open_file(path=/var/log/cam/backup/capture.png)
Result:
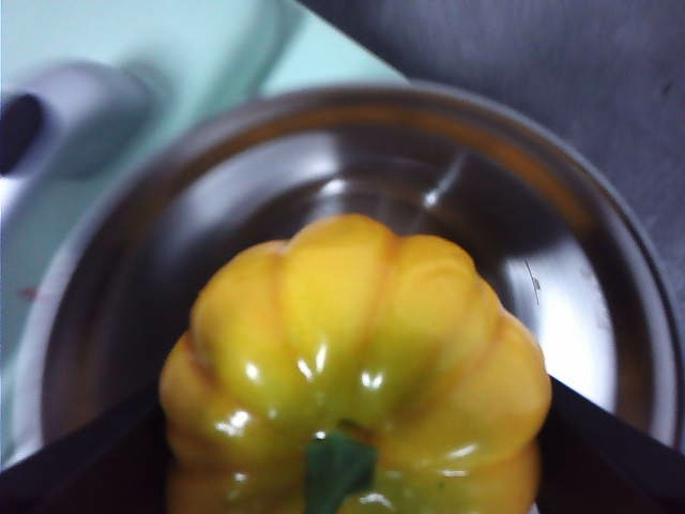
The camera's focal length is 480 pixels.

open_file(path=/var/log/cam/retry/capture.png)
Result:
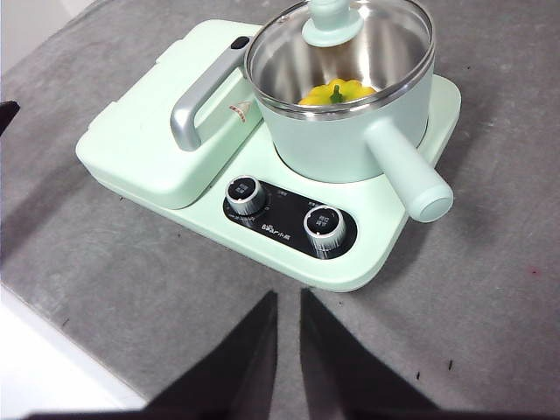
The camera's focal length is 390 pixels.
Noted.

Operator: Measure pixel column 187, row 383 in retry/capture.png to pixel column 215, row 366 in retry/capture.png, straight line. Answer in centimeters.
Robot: Around 0.7 cm, point to point.
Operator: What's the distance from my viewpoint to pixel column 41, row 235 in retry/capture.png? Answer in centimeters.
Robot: It's 49.2 cm away.
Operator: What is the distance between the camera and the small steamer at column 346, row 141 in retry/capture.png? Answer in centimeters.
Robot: Roughly 31.1 cm from the viewpoint.
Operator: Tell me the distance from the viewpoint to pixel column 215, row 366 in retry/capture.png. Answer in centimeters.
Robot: About 7.9 cm from the camera.
